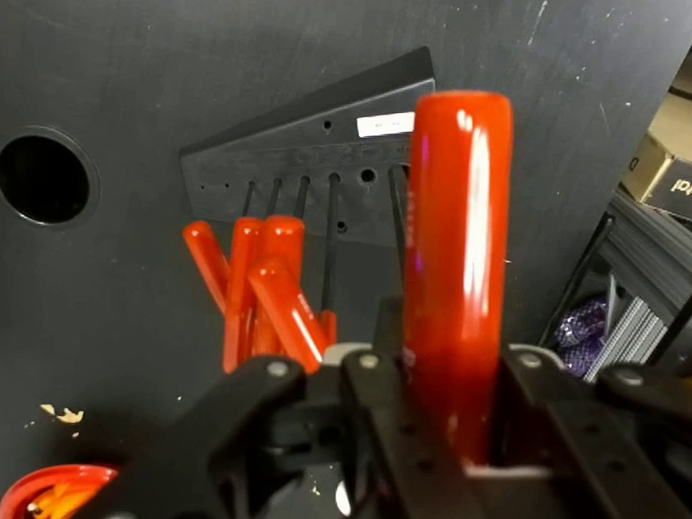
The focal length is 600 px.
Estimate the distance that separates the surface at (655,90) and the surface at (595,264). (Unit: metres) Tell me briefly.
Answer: The Euclidean distance from the surface at (655,90) to the surface at (595,264) measures 0.170 m.
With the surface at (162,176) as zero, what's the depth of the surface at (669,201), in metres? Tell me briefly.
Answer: The surface at (669,201) sits deeper in the scene than the surface at (162,176), by 0.107 m.
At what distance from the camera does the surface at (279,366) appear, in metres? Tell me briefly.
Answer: From the lens, the surface at (279,366) is about 0.122 m away.
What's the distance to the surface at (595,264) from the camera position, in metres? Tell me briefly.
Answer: The surface at (595,264) is at a depth of 0.564 m.
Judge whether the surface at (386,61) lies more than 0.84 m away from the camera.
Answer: nope
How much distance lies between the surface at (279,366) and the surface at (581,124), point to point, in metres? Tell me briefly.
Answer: Between the surface at (279,366) and the surface at (581,124), the distance is 0.403 m.
